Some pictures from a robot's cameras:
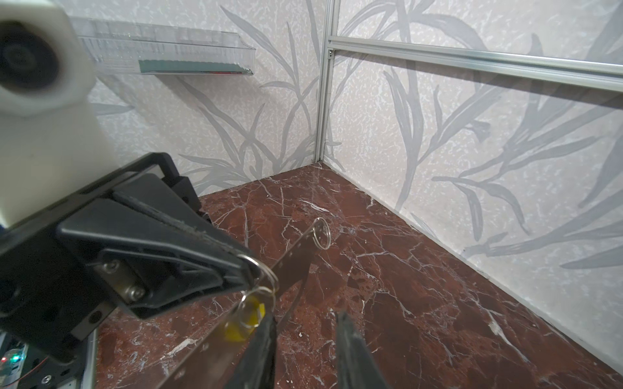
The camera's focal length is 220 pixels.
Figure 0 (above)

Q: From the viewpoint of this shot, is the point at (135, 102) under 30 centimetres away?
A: No
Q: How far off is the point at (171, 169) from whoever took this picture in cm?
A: 15.6 centimetres
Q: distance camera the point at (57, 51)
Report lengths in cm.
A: 8.1 centimetres
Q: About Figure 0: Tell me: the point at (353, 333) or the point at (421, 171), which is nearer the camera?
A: The point at (353, 333)
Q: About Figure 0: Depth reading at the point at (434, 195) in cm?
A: 58.8 centimetres
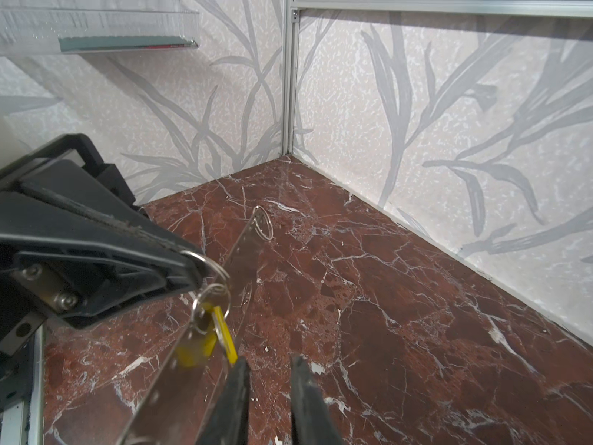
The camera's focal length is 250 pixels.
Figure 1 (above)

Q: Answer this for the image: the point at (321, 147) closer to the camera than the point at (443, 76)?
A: No
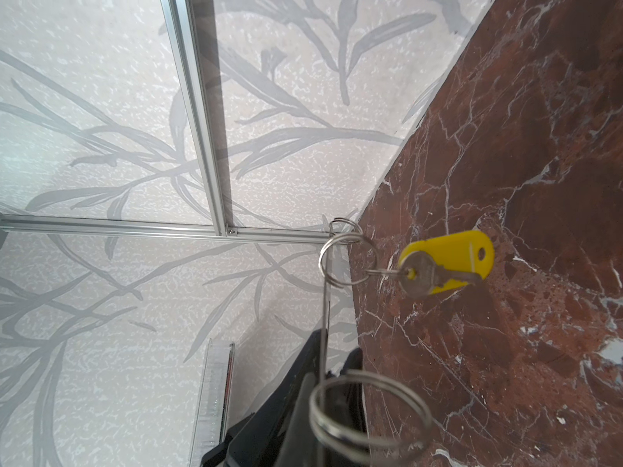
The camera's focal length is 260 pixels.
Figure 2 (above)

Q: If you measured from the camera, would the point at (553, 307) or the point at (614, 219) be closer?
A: The point at (614, 219)
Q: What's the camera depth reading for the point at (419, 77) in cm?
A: 44.5 centimetres
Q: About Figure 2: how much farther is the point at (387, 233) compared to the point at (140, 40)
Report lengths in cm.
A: 17.9 centimetres
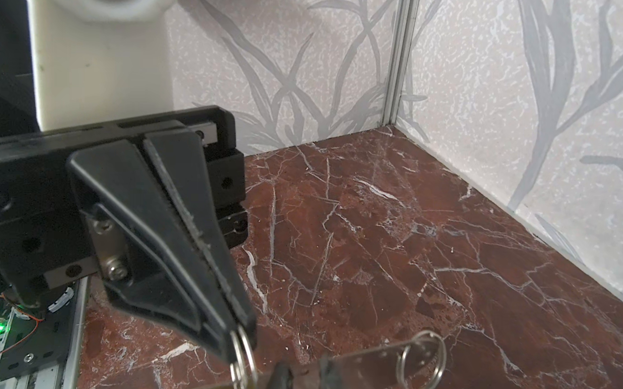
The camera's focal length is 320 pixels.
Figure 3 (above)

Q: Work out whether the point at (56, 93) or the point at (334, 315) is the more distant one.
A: The point at (334, 315)
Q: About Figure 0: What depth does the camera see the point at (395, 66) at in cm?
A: 58.4 centimetres
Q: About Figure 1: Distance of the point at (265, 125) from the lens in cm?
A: 82.4 centimetres
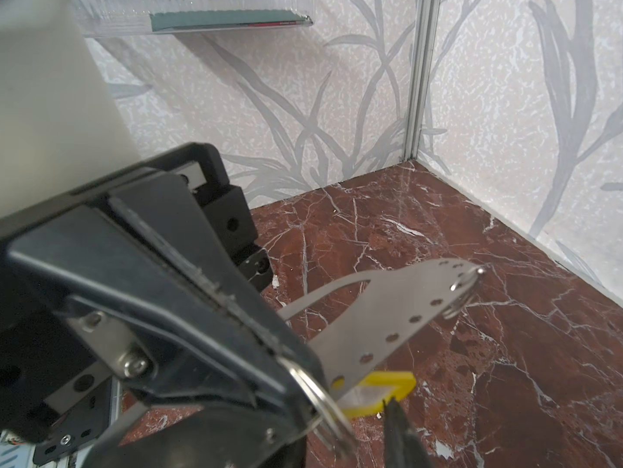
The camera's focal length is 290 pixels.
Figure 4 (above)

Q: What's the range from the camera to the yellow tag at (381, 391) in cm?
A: 9.1 centimetres
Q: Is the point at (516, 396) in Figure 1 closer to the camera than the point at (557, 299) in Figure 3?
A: Yes
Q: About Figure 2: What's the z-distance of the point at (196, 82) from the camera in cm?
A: 40.0 centimetres
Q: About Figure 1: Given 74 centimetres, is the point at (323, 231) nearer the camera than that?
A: Yes
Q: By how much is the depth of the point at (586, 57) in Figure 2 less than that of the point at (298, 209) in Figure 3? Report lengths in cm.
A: 37.9 centimetres
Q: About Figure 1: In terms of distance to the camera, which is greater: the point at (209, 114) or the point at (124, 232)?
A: The point at (209, 114)
